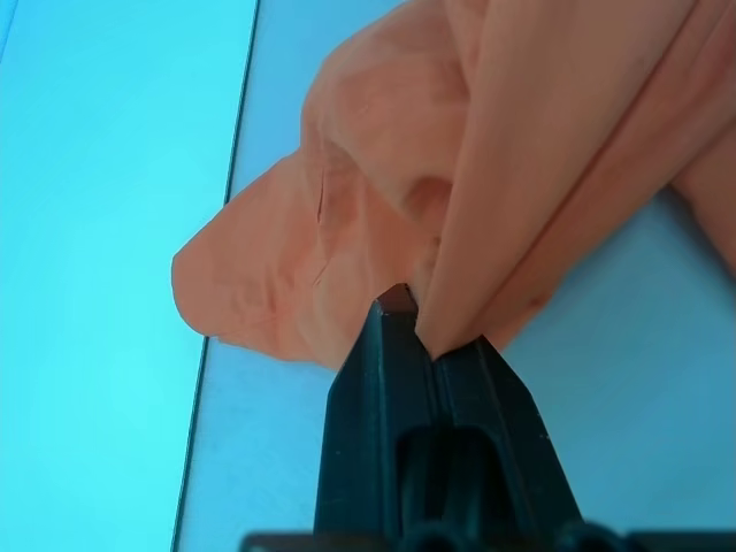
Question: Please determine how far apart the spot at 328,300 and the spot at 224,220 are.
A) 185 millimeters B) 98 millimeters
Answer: B) 98 millimeters

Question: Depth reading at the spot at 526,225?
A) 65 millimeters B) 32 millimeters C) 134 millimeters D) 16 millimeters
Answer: A) 65 millimeters

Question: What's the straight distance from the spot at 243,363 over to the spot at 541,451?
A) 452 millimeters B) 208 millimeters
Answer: B) 208 millimeters

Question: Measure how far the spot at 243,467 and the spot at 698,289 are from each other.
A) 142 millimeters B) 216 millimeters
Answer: B) 216 millimeters

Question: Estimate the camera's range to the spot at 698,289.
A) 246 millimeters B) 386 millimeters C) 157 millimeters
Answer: C) 157 millimeters

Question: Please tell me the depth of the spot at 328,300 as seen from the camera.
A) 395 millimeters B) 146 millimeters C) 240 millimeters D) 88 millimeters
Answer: B) 146 millimeters

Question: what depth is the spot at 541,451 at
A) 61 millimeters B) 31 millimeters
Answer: A) 61 millimeters

